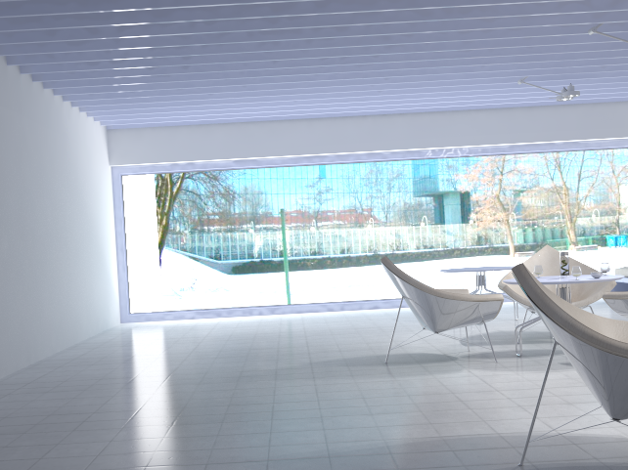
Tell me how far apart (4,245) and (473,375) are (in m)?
3.70

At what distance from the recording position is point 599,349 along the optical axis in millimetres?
2802

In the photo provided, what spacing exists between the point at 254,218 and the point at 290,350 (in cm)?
568

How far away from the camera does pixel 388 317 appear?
9.86 meters

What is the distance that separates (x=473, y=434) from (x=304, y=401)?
1.26 m

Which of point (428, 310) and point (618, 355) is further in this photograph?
point (428, 310)

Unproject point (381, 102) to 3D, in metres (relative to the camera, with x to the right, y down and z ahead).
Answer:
(0.79, -1.55, 10.26)

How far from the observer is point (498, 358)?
6.12 metres

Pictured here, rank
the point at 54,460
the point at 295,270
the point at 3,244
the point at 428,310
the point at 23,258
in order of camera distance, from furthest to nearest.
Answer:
the point at 295,270 → the point at 23,258 → the point at 3,244 → the point at 428,310 → the point at 54,460

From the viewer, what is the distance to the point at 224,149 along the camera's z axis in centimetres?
1093

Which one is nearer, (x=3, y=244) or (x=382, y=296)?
(x=3, y=244)

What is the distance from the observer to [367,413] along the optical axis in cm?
436

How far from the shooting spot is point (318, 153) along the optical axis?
11.0 m

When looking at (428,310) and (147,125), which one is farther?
(147,125)

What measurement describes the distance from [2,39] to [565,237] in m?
8.95

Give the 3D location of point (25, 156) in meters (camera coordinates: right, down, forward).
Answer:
(-2.46, -0.67, 7.36)

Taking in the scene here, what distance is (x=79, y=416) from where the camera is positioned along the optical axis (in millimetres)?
4665

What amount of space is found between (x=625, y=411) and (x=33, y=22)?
4.73 meters

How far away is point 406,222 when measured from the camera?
1276 cm

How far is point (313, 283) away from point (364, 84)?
4.50 metres

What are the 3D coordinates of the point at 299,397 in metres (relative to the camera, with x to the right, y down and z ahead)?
(-0.08, 0.93, 4.94)

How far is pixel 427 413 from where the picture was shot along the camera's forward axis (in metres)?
4.29

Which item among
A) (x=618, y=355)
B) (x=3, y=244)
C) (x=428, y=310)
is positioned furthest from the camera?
(x=3, y=244)
